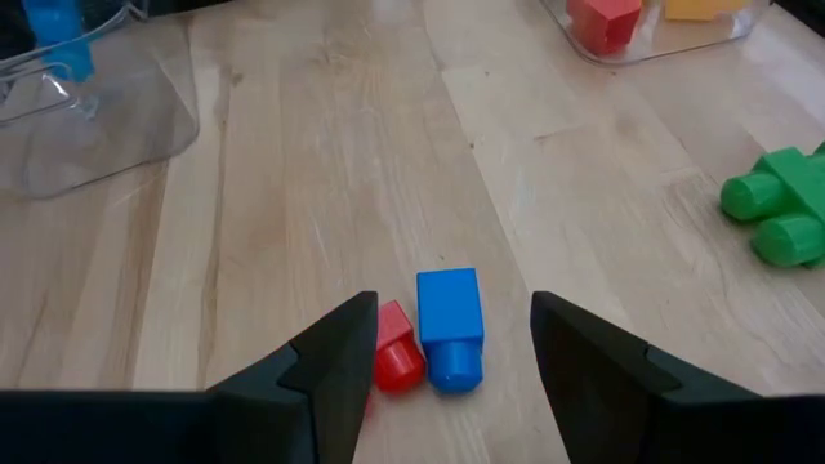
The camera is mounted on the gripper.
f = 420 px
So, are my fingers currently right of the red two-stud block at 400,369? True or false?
True
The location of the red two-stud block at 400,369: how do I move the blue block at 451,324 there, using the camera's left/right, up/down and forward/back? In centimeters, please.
2.5 to the left, 2.2 down and 0.2 back
